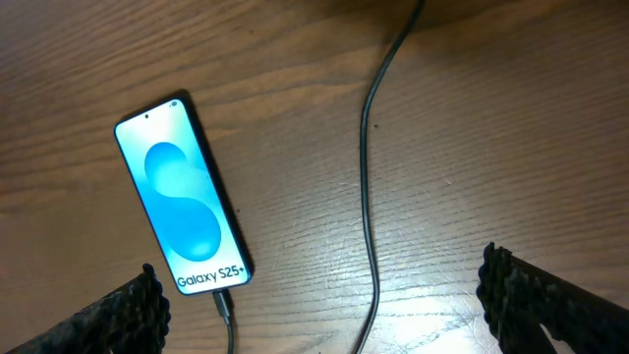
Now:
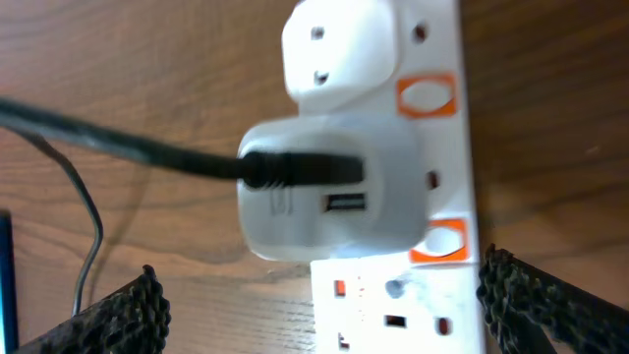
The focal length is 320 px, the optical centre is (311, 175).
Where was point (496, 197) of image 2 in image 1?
out of view
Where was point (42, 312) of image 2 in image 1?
[280, 180]
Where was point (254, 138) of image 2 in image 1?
out of view
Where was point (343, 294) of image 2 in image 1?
out of view
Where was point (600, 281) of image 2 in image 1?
out of view
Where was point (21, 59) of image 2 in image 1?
out of view
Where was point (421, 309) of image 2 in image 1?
out of view
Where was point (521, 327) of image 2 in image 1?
on the gripper
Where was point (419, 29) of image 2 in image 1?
out of view
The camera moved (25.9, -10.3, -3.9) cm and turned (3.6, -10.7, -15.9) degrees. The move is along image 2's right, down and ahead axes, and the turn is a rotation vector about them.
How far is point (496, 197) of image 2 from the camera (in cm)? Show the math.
Match in image 1: out of view, so can't triangulate
Estimated depth ≈ 12.9 cm
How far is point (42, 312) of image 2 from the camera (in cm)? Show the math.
Match in image 1: (280, 180)
Lens distortion: small
With the camera's turn undone = (280, 180) rotated by (-3.6, 10.7, 15.9) degrees = (336, 200)
Disparity in x = 336 − 42 = 294 px
Pixels from centre = 336 − 311 = 25 px
Depth = (focal length × move right − pixels from centre × move ahead) ÷ disparity = (320 × 25.9 − 25 × (-3.9)) ÷ 294 = (8288 − (-97.5)) ÷ 294 = 8385.5 ÷ 294 = 28.5 cm
